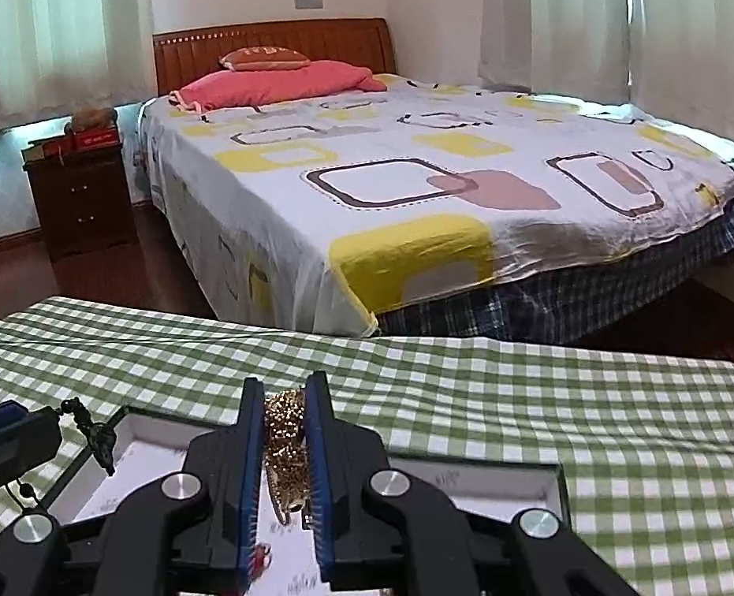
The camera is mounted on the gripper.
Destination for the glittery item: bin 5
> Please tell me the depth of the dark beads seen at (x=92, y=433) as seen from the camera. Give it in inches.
6.7
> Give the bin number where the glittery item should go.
Bin 5
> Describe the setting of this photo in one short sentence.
It is a bedroom with a large bed, a bedside cabinet and curtained windows.
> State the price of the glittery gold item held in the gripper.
Can't tell from the photo.
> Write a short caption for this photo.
Gripper holding a sparkly item near a bed
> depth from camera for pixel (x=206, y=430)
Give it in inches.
13.0
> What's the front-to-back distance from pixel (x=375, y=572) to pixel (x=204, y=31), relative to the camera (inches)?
78.5
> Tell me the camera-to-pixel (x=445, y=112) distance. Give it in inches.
56.0
